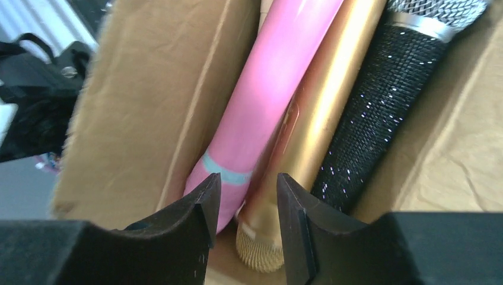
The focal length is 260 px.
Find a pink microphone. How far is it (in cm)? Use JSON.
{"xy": [299, 19], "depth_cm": 13.6}
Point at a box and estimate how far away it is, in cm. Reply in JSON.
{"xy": [177, 43], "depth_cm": 13.1}
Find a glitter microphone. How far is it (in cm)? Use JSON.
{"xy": [422, 25], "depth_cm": 14.1}
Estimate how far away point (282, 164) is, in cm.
17.0
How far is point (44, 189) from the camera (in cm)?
33.6
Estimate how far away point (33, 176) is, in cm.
33.6
